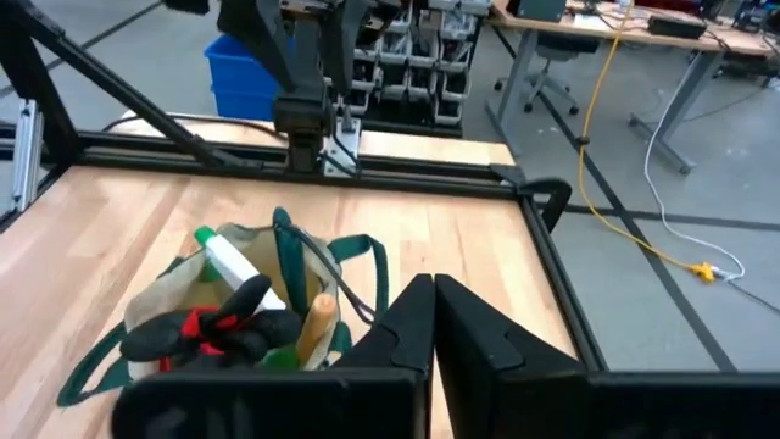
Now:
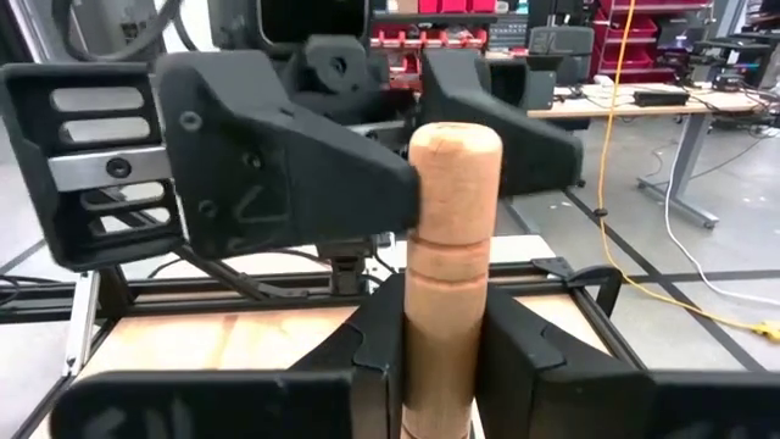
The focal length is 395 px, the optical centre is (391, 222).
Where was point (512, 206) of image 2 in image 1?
[500, 125]
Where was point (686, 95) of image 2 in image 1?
[702, 28]
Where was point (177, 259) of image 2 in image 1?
[132, 116]
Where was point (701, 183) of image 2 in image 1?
[691, 127]
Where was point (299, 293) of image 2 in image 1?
[253, 163]
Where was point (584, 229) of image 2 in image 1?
[564, 158]
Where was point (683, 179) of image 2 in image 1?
[674, 121]
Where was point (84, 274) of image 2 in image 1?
[26, 112]
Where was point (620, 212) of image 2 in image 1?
[605, 146]
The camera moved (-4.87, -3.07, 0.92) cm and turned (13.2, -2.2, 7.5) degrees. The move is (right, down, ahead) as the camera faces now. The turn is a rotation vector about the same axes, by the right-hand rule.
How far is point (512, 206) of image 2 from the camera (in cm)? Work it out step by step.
Same point in image 1: (500, 125)
Lens distortion: small
Corrected for the turn = (500, 125) rotated by (-13.2, 2.2, -7.5) degrees = (505, 203)
Disparity in x = 505 - 512 = -7 px, too small to triangulate
Depth by eye ≈ 280.5 cm
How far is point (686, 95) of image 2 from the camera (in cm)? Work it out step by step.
Same point in image 1: (702, 28)
Lens distortion: small
Corrected for the turn = (702, 28) rotated by (-13.2, 2.2, -7.5) degrees = (676, 91)
Disparity in x = 676 - 686 = -10 px
Pixels from centre = 676 - 391 = 285 px
Depth = (focal length * move right - pixels from centre * move ahead) / disparity = (395 * (-4.87) - 285 * 0.92) / (-10) = (-1923.65 - 262.2) / (-10) = -2185.85 / (-10) = 218.6 cm
